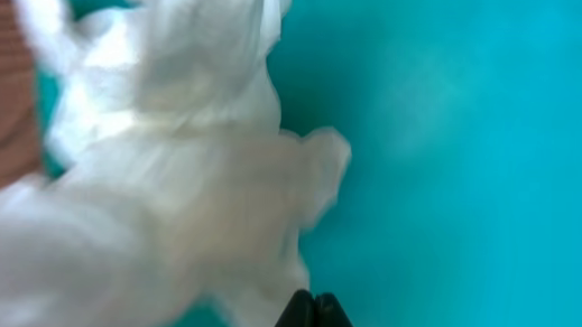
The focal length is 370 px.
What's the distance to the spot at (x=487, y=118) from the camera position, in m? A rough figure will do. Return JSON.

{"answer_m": 0.12}

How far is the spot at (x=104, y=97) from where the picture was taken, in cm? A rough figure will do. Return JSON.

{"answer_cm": 11}

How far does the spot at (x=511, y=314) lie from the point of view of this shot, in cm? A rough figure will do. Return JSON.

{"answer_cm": 12}

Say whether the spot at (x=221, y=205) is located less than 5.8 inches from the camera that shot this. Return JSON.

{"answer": true}

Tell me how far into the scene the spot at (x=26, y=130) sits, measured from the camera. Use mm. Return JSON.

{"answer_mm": 138}

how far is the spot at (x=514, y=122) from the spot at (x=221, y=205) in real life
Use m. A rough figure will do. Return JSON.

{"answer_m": 0.10}

